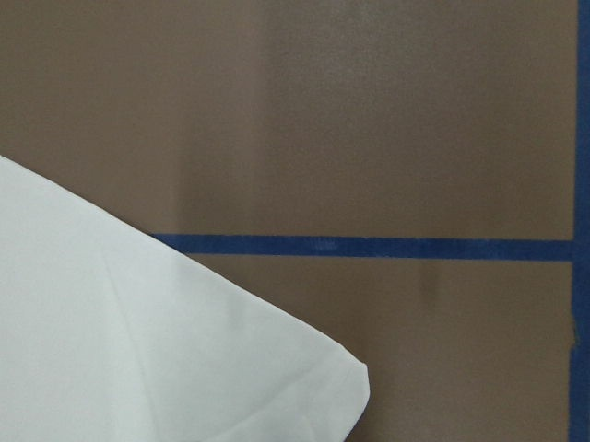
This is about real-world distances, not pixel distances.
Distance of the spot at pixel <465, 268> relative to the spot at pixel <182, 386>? 0.154 meters
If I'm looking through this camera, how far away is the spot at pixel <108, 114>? 0.223 meters
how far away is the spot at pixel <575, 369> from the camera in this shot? 0.202 meters
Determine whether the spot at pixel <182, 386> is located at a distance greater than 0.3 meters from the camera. nope
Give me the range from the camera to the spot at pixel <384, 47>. 0.208 meters
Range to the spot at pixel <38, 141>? 0.228 meters
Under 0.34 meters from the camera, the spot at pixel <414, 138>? yep
